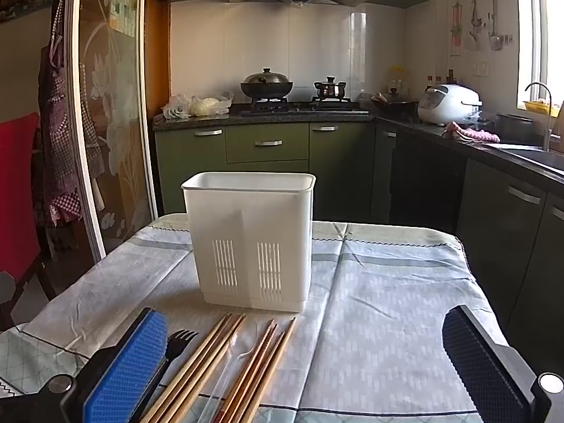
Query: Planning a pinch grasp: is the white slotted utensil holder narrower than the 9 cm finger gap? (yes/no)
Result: No
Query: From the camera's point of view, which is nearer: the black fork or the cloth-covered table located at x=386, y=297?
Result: black fork
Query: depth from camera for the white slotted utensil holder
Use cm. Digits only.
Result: 37.1
